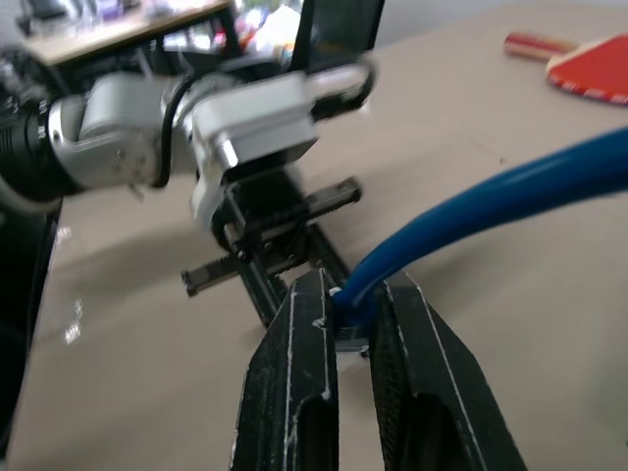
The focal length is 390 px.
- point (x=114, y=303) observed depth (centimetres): 29
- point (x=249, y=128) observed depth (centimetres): 16
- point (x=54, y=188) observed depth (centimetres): 26
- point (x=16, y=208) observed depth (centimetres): 27
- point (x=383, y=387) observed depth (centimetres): 7
